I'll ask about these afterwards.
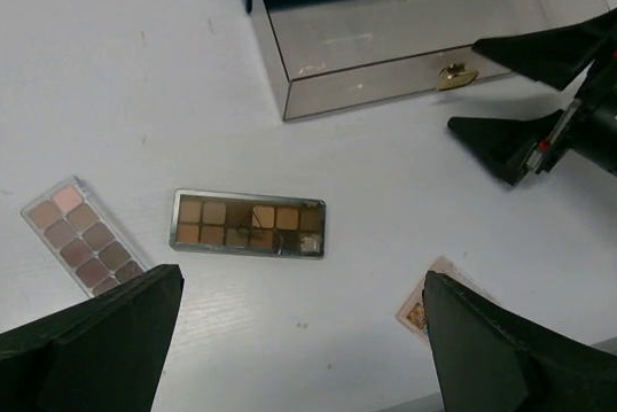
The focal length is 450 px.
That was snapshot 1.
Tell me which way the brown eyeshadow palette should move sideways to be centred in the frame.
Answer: Right.
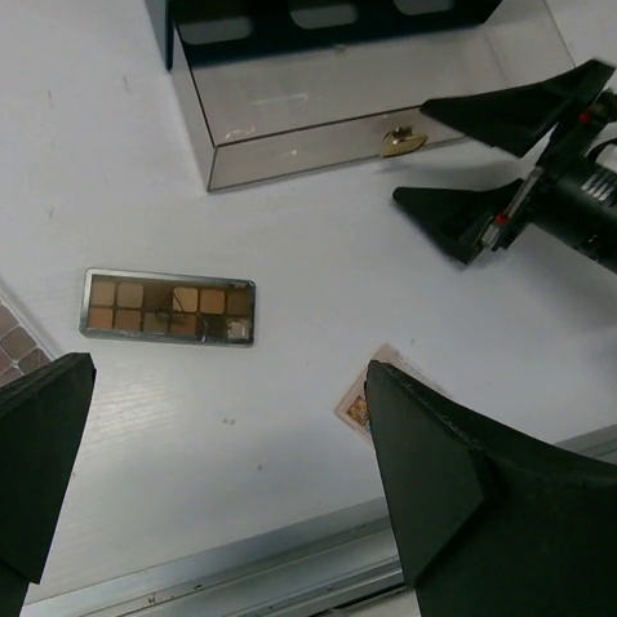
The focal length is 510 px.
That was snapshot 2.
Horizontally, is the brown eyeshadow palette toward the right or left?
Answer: Left.
